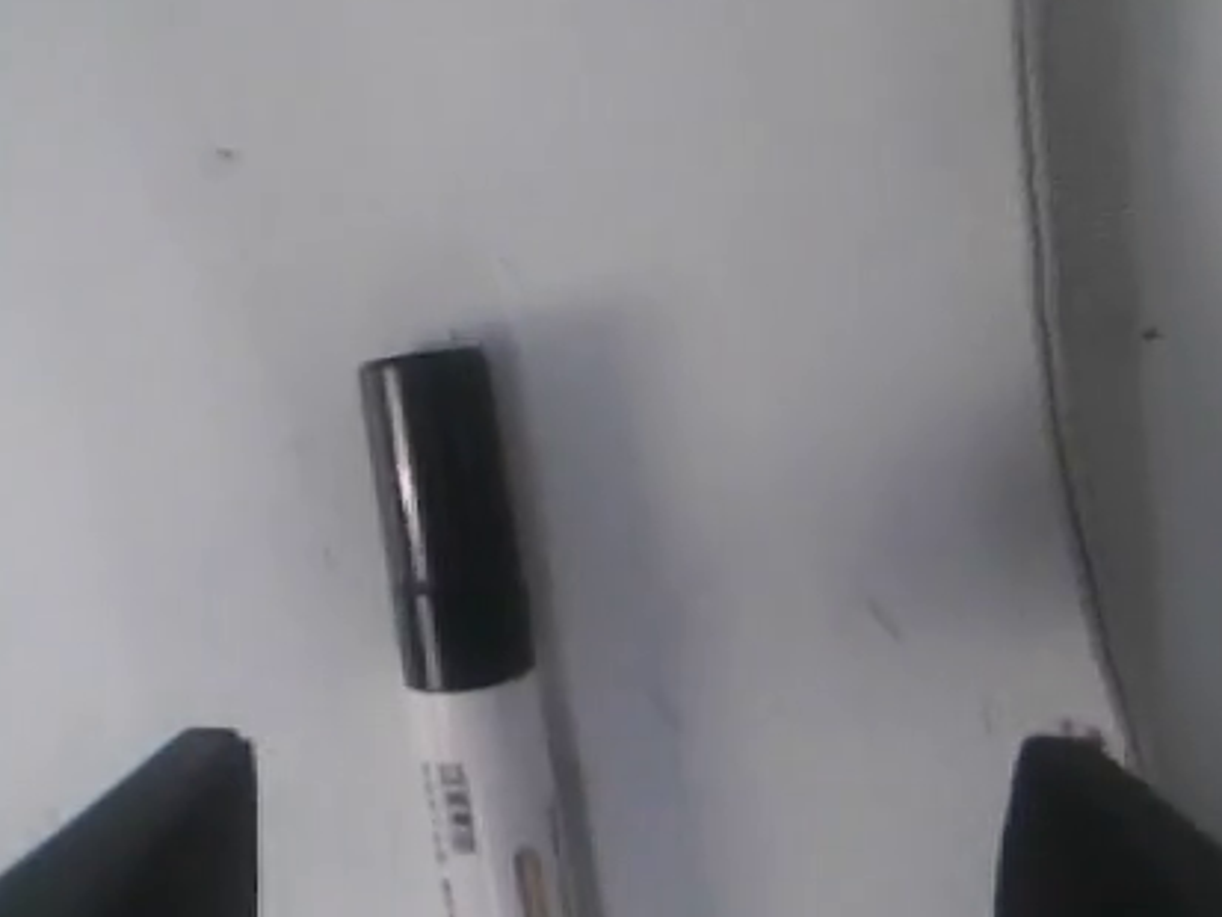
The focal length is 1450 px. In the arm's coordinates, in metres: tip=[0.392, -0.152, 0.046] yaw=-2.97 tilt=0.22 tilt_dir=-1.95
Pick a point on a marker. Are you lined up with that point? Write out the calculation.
Marker: pixel (483, 767)
Spot straight below the gripper: (590, 647)
Error right in the picture ≈ -0.012 m
Error up in the picture ≈ -0.010 m
Picture right, in the arm's axes = (cos(yaw), sin(yaw)) = (cos(-2.97), sin(-2.97)) = (-0.985, -0.171)
Picture up, in the arm's axes = (-sin(yaw), cos(yaw)) = (0.171, -0.985)
Move = error right × picture right + error up × picture up = -0.012 × (-0.985, -0.171) + (-0.010) × (0.171, -0.985) = (0.010, 0.012) m
Goal = tip + move = (0.392, -0.152) + (0.010, 0.012) = (0.402, -0.140) m
Length of the move = √(0.010² + 0.012²) = 0.016 m
Lined up (within 0.02 m)? 0.016 < 0.02, so yes
